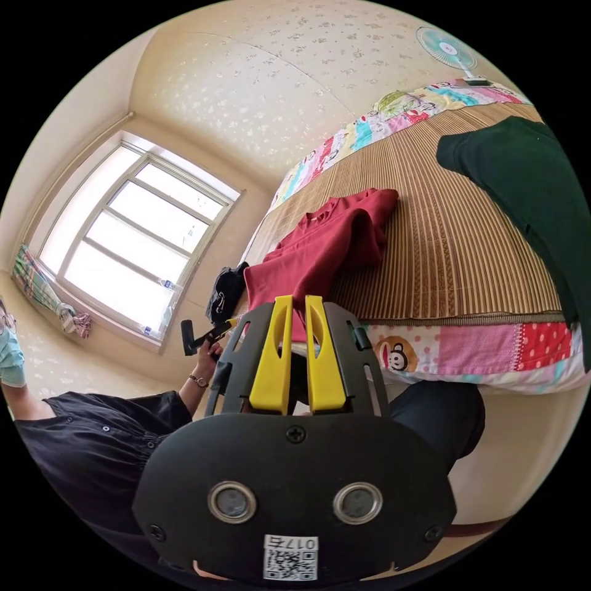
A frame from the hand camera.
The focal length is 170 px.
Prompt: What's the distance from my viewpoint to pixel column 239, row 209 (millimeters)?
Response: 1597 millimeters

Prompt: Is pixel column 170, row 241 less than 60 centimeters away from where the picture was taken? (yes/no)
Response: no

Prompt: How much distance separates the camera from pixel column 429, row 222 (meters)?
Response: 0.237 meters

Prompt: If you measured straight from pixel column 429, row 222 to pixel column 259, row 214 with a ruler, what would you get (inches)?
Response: 71.0 inches

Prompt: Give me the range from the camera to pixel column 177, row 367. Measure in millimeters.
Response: 1291 millimeters

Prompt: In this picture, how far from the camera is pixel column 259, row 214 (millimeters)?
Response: 1716 millimeters

